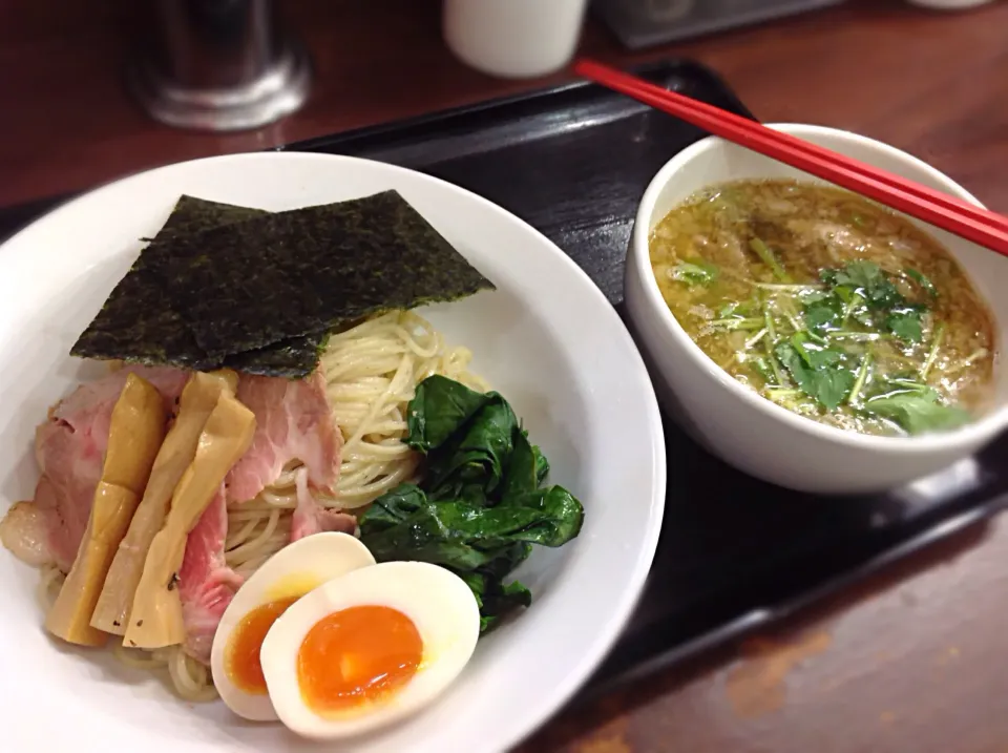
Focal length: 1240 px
true width of the soft boiled egg half at x=369, y=648 (millimetres) = 48
the green leafy vegetable at x=471, y=496 grip opening (millimetres) = 65
length (the nori seaweed sheet at x=273, y=283) (millimetres) = 106
Distance (the nori seaweed sheet at x=273, y=283, the soft boiled egg half at x=369, y=648) (millimetres) = 105
